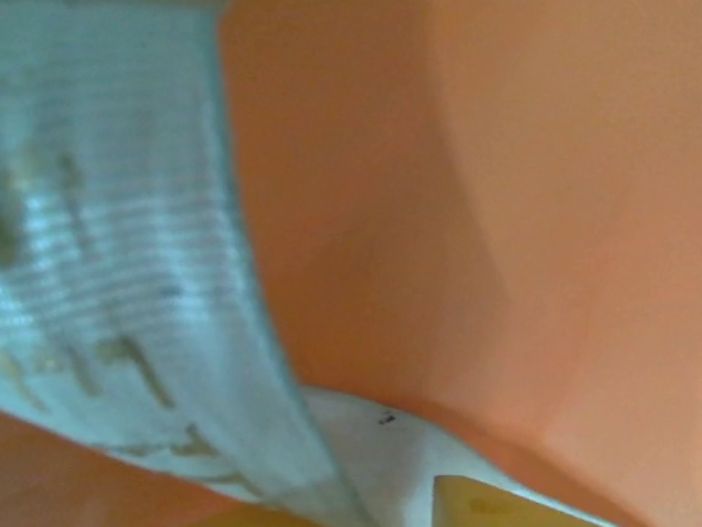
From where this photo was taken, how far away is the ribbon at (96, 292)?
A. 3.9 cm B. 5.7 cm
B
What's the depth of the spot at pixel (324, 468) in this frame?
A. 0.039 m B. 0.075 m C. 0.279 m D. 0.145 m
B
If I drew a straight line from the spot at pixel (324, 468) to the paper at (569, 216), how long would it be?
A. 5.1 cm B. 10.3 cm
A
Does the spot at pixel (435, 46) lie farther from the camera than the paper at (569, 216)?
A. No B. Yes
A
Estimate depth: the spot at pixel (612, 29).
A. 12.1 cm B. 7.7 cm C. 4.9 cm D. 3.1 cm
B
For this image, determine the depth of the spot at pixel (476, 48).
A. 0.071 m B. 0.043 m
A
